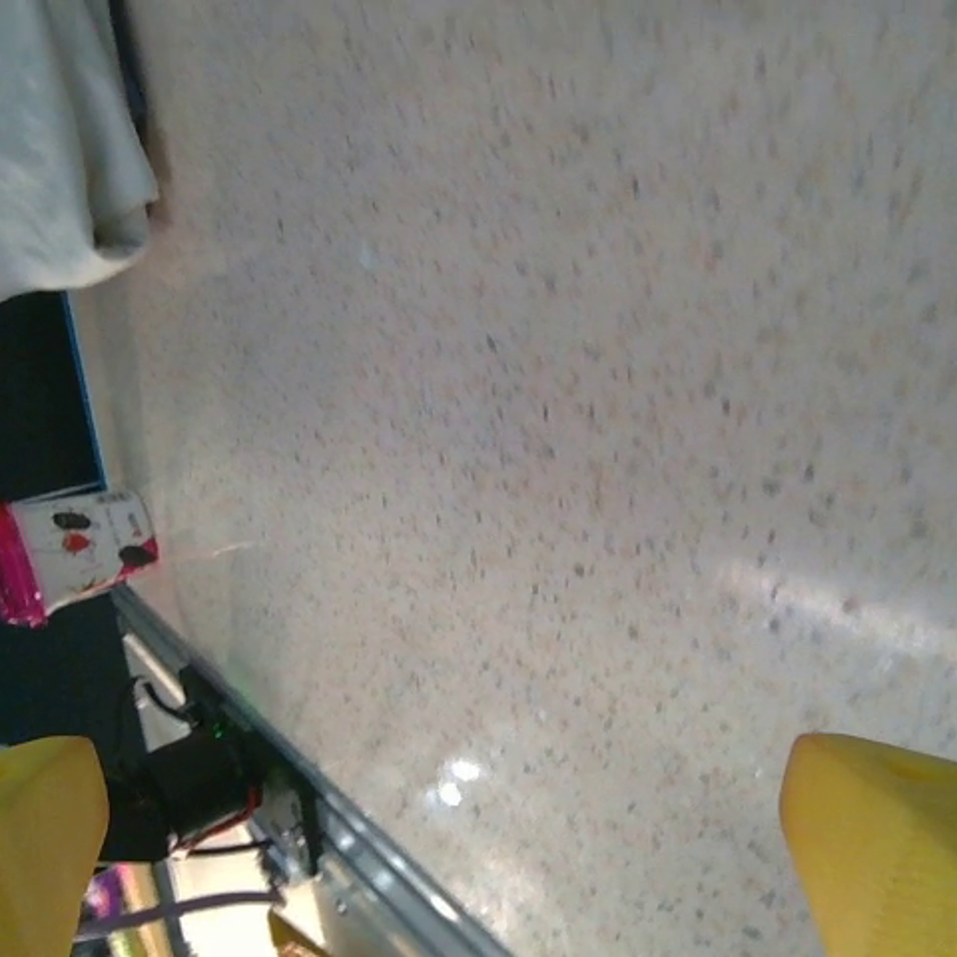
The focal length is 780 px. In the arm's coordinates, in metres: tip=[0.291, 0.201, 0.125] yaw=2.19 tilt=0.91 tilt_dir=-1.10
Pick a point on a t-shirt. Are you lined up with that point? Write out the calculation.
T-shirt: pixel (18, 138)
Where the gripper would land if lowered vertically: (881, 535)
Error right in the picture: about -0.419 m
Error up in the picture: about 0.101 m
Picture right, in the arm's axes = (cos(yaw), sin(yaw)) = (cos(2.19), sin(2.19)) = (-0.580, 0.814)
Picture up, in the arm's axes = (-sin(yaw), cos(yaw)) = (-0.814, -0.580)
Move = error right * picture right + error up * picture up = -0.419 * (-0.580, 0.814) + 0.101 * (-0.814, -0.580) = (0.161, -0.400) m
Target = tip + move = (0.291, 0.201) + (0.161, -0.400) = (0.452, -0.199) m
Length of the move = sqrt(0.161^2 + (-0.400)^2) = 0.431 m
Lined up (within 0.02 m)? 0.431 >= 0.02, so no
